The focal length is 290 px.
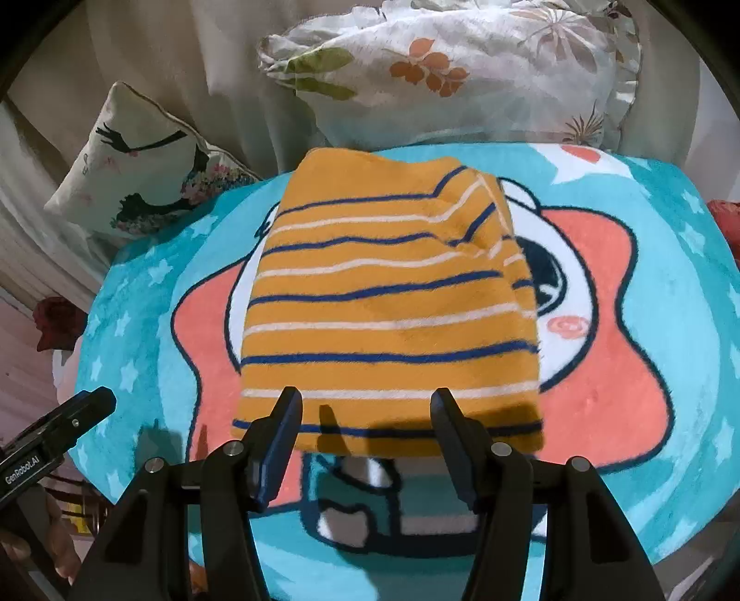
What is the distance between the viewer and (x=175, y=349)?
0.27 meters

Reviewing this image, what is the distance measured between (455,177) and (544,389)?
166 millimetres

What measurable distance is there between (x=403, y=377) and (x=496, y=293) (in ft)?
0.22

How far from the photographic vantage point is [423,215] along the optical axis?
18.2 centimetres

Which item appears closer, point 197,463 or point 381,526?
point 197,463

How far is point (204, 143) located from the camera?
1.042 feet

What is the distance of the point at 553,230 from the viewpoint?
0.705 feet

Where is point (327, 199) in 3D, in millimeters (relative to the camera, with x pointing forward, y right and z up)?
(211, -31, 94)

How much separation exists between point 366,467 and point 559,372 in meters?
0.15

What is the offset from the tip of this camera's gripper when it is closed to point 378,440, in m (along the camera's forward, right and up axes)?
(0.009, 0.006, -0.028)

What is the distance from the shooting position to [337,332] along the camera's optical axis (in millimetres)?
163

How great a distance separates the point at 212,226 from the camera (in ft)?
1.17

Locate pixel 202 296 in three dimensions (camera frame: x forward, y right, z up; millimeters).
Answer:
(295, -192, 25)

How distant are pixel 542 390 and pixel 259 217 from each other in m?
0.35

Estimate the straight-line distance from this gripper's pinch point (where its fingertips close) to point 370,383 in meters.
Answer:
0.02

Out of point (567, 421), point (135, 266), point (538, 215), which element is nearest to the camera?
point (567, 421)

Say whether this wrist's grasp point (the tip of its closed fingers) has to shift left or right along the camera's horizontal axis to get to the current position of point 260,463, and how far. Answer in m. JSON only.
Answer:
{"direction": "left", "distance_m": 0.031}

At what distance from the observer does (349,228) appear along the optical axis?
19.2 centimetres

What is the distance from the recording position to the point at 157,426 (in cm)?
23.4

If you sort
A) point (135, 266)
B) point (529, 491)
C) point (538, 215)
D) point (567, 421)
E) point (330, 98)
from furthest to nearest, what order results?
point (135, 266), point (330, 98), point (538, 215), point (567, 421), point (529, 491)

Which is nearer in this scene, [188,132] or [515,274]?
[515,274]

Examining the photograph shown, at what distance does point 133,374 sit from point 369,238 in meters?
0.35

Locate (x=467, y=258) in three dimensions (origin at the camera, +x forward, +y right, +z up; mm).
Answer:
(153, 59, 34)

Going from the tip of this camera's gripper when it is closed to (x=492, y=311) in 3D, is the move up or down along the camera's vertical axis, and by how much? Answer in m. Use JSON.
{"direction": "up", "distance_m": 0.040}

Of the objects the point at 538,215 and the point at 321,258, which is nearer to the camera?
the point at 321,258

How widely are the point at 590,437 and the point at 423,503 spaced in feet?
0.41

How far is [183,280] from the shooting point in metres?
0.32
